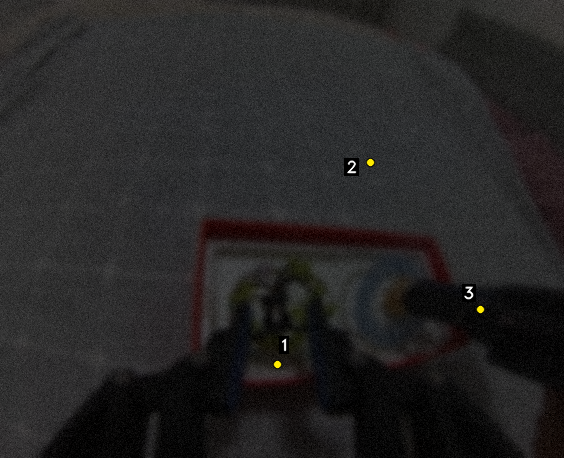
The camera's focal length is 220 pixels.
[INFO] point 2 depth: 261 millimetres
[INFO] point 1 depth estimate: 95 millimetres
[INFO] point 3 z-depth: 84 millimetres
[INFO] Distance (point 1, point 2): 234 millimetres
